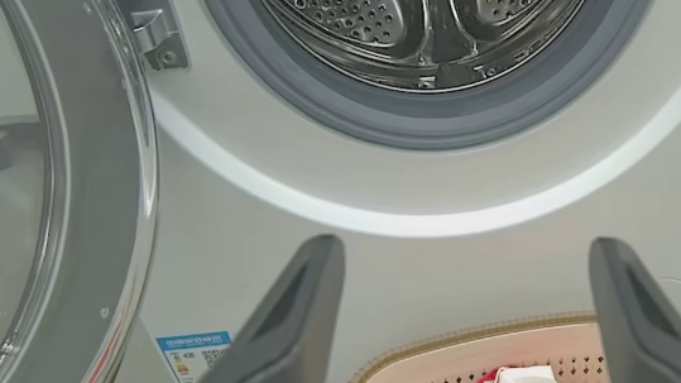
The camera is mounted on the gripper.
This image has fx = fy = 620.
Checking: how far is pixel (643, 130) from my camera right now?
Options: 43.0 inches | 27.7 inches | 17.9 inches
17.9 inches
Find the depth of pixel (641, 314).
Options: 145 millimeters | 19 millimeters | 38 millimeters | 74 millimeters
74 millimeters
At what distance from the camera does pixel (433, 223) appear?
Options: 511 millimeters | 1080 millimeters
511 millimeters
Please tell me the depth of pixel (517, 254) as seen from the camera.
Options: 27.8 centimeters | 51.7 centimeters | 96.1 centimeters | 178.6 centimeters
51.7 centimeters
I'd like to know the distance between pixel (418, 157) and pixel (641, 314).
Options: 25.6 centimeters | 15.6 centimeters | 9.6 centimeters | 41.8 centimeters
41.8 centimeters
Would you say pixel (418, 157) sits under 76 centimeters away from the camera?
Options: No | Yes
Yes
